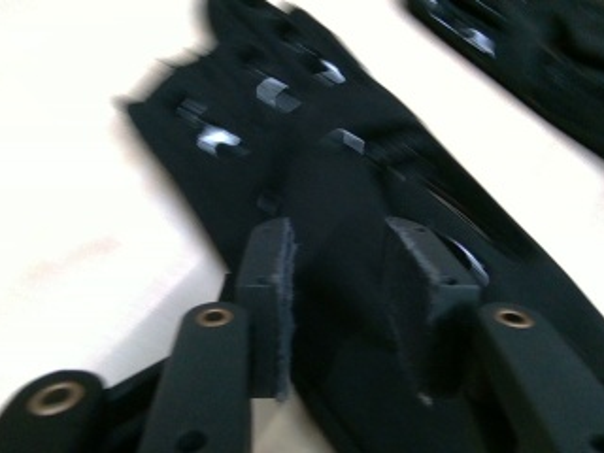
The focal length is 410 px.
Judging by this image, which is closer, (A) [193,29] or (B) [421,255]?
(B) [421,255]

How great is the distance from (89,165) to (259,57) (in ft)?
0.27

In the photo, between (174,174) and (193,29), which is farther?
(193,29)

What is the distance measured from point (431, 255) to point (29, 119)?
15.2 centimetres

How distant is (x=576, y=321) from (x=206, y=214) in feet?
0.42

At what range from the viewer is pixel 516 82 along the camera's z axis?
7.66 inches

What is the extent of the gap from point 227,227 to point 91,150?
63 millimetres

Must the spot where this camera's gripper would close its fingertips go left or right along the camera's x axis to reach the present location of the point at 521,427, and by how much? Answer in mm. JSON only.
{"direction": "right", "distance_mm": 18}

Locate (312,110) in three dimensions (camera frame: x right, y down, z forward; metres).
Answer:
(0.004, -0.046, 0.163)

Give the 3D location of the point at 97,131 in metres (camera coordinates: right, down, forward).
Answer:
(-0.077, -0.036, 0.154)

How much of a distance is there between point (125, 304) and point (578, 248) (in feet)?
0.56

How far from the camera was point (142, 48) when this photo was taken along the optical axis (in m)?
0.17

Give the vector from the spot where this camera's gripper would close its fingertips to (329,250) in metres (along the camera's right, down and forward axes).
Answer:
(-0.001, 0.000, 0.011)

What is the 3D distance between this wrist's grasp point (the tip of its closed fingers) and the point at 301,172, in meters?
0.04

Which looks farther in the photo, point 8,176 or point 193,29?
point 193,29

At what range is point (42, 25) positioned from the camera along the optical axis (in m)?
0.17

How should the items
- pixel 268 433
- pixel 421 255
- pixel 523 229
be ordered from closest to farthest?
pixel 421 255, pixel 268 433, pixel 523 229

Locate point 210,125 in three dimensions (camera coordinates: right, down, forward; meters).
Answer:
(-0.034, -0.038, 0.154)

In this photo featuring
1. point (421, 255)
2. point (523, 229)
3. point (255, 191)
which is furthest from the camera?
point (523, 229)

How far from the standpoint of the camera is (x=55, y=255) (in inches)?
5.19

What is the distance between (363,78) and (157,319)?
5.13 inches

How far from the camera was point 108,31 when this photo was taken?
0.18 metres

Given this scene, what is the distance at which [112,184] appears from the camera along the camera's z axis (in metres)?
0.14

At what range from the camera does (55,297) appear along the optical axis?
0.13 metres

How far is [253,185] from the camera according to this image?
0.14 metres

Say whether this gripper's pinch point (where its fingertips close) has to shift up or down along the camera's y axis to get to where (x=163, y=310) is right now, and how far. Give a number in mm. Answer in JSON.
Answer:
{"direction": "down", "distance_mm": 19}

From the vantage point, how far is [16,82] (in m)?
0.16
